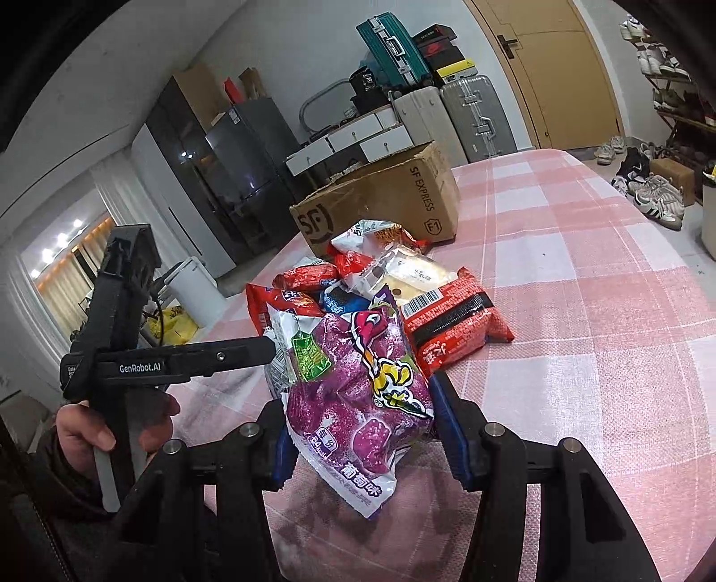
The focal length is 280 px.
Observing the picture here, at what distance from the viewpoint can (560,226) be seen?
246mm

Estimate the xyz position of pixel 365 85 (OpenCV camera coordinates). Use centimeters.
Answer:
(-3.8, -168.7, 156.5)

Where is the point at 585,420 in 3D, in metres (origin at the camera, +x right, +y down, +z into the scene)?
(0.122, 0.063, 0.111)

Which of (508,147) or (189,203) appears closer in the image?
(508,147)

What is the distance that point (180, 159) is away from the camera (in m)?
2.31

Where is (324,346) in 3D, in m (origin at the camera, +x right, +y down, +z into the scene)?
(-0.018, 0.014, 0.104)

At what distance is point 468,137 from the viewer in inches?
61.69

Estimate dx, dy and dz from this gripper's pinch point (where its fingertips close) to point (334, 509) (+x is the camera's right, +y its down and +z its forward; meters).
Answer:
(-0.025, 0.092, 0.013)

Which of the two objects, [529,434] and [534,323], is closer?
[529,434]

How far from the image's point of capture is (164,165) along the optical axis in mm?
2373

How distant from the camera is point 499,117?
1.39 meters

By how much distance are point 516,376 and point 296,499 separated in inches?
6.82

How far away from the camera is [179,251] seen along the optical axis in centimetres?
312.1

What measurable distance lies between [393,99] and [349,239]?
192.2 centimetres

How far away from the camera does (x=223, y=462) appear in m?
0.06

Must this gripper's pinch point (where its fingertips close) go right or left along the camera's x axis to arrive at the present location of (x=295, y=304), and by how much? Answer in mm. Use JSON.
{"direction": "left", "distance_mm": 80}

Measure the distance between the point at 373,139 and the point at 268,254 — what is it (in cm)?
175.8

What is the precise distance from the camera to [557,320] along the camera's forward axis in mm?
170

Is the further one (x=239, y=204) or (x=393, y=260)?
(x=239, y=204)

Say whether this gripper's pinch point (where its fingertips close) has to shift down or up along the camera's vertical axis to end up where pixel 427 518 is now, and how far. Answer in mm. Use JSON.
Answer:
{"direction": "down", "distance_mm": 77}

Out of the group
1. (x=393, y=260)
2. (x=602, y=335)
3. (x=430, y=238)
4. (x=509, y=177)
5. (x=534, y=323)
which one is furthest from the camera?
(x=509, y=177)

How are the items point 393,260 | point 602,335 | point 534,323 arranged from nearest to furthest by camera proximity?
1. point 602,335
2. point 534,323
3. point 393,260

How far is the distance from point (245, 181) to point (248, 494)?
9.507 ft

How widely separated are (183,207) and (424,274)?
375.6cm

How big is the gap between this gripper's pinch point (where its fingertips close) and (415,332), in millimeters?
69

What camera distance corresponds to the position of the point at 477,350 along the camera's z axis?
0.625 ft

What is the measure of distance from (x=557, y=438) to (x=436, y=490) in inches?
2.91
